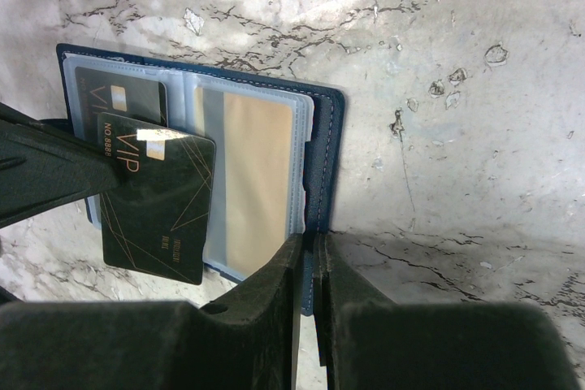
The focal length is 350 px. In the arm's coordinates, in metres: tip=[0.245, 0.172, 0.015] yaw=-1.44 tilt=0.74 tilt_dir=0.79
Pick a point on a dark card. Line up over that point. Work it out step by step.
Dark card: pixel (155, 210)
Going straight down, the gripper lands at: (317, 235)
Error right in the picture: about -0.082 m
Error up in the picture: about 0.004 m
Picture right, in the arm's axes = (cos(yaw), sin(yaw)) = (cos(-1.44), sin(-1.44)) = (0.130, -0.991)
Picture up, in the arm's axes = (-sin(yaw), cos(yaw)) = (0.991, 0.130)
Move = error right * picture right + error up * picture up = -0.082 * (0.130, -0.991) + 0.004 * (0.991, 0.130) = (-0.007, 0.082) m
New position = tip + move = (0.245, 0.172) + (-0.007, 0.082) = (0.238, 0.254) m
Length of the move = sqrt((-0.007)^2 + 0.082^2) = 0.082 m
Lined up to begin with (within 0.02 m)? 0.082 >= 0.02, so no
